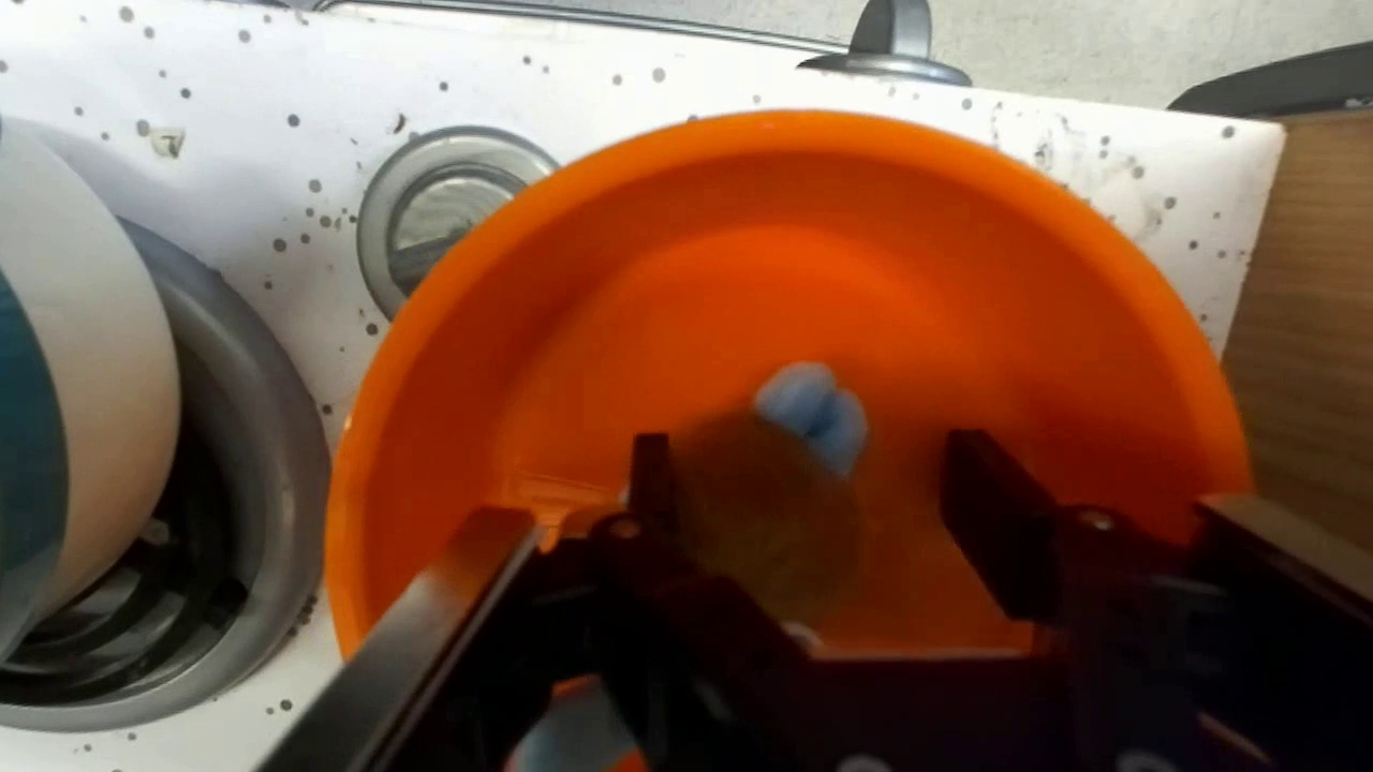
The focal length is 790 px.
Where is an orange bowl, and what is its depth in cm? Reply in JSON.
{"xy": [765, 239], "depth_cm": 15.6}
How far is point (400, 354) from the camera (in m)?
0.13
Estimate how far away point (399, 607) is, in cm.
10.3
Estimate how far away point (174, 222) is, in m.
0.18
